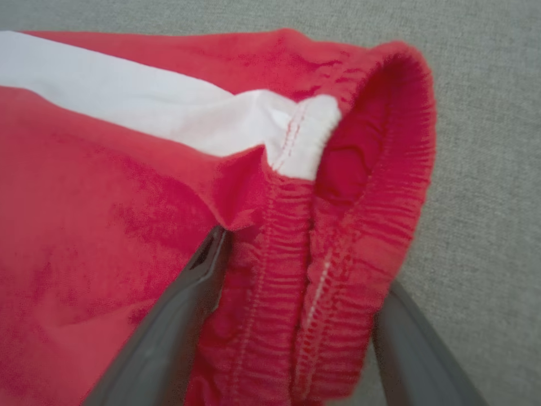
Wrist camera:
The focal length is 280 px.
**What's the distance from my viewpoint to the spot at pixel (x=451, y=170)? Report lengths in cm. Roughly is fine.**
Roughly 10 cm

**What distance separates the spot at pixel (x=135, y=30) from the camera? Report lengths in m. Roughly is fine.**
Roughly 0.15 m

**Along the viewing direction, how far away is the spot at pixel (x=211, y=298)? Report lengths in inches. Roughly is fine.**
Roughly 3 in

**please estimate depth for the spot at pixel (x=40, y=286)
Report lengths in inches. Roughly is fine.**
Roughly 4 in

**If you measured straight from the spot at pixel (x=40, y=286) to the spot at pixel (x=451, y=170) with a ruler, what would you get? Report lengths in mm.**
Roughly 165 mm

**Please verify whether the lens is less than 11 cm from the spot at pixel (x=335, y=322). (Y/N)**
Y

